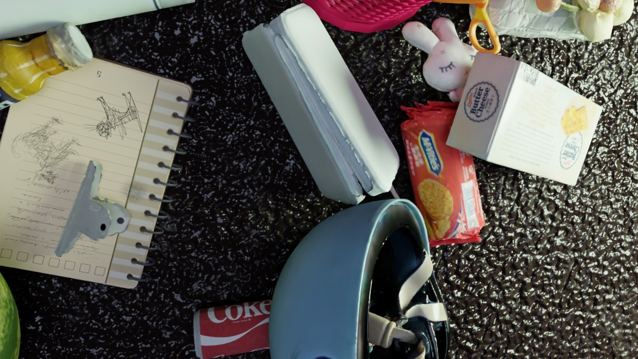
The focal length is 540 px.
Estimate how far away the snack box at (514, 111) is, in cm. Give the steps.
Opposite edges: (462, 94), (592, 138)
Actual span ≈ 15.5 cm
Span in pixels = √((592 − 462)² + (138 − 94)²) = 137 px
Distance = focal length × actual span ÷ span in pixels = 540 × 15.5 ÷ 137 = 61.1 cm
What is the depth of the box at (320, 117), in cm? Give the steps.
Opposite edges: (278, 15), (374, 195)
Actual span ≈ 21.4 cm
Span in pixels = √((374 − 278)² + (195 − 15)²) = 204 px
Distance = focal length × actual span ÷ span in pixels = 540 × 21.4 ÷ 204 = 56.6 cm
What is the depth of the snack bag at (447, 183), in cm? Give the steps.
Opposite edges: (429, 100), (457, 243)
Actual span ≈ 16.8 cm
Span in pixels = √((457 − 429)² + (243 − 100)²) = 146 px
Distance = focal length × actual span ÷ span in pixels = 540 × 16.8 ÷ 146 = 62.1 cm
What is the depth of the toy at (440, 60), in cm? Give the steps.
Opposite edges: (404, 25), (462, 93)
Actual span ≈ 9.9 cm
Span in pixels = √((462 − 404)² + (93 − 25)²) = 89 px
Distance = focal length × actual span ÷ span in pixels = 540 × 9.9 ÷ 89 = 60.1 cm
